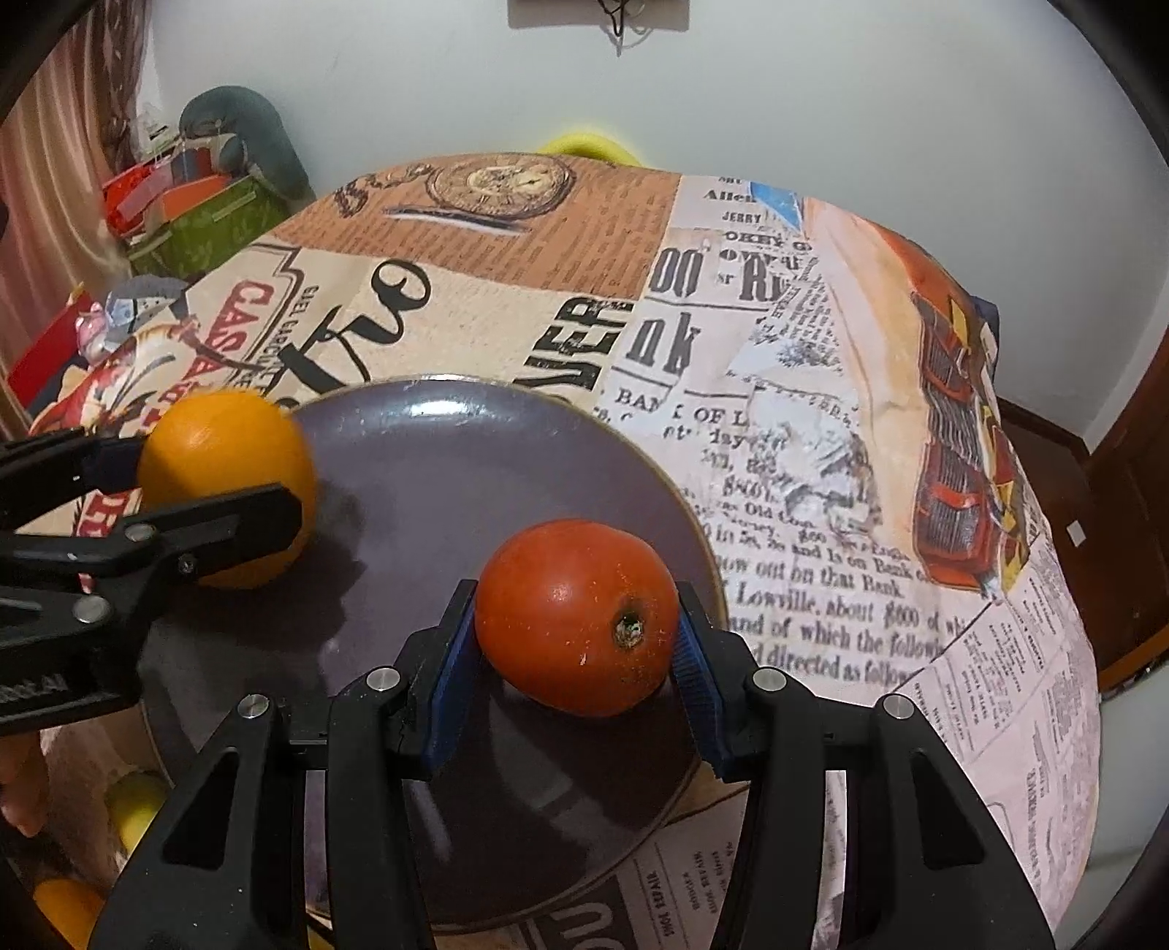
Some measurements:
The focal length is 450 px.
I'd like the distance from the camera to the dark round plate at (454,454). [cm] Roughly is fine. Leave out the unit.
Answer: 17
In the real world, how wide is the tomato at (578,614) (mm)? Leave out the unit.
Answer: 47
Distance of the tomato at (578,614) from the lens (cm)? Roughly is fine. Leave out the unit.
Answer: 9
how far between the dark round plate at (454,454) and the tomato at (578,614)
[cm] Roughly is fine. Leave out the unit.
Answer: 10
